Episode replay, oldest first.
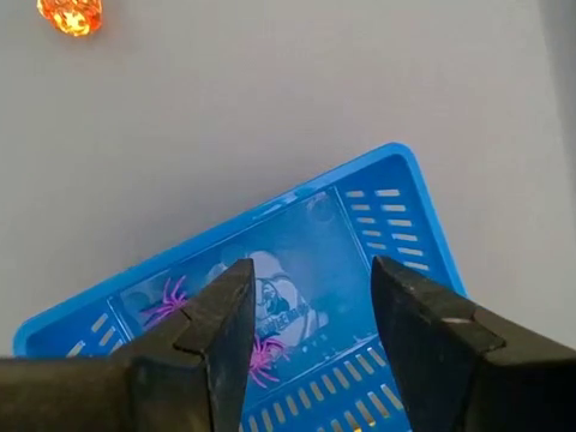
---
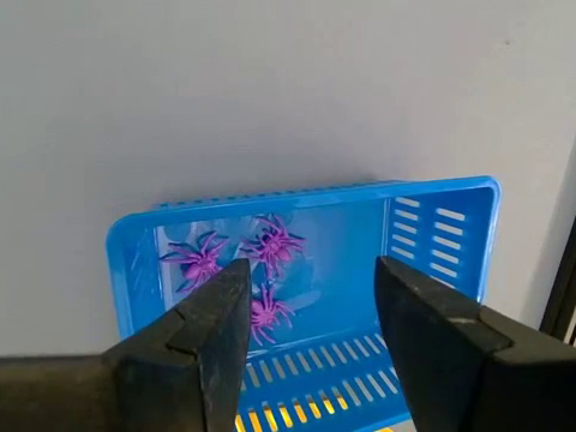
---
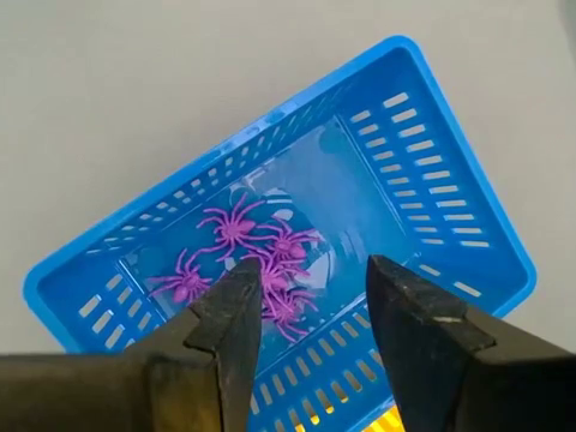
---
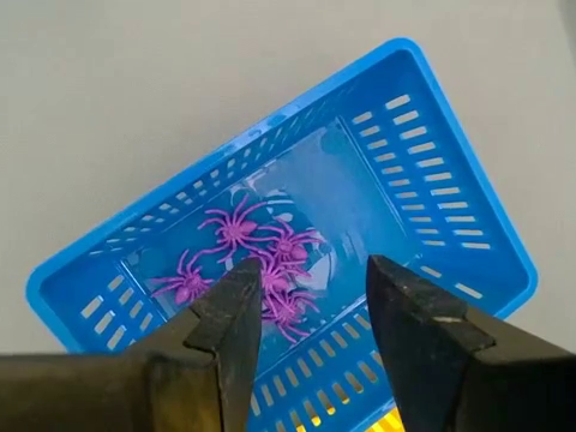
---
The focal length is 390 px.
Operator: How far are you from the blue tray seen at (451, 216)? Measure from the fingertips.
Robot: 9.0 cm
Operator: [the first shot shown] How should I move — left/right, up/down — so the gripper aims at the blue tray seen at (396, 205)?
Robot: 4.0 cm right; 0.3 cm up
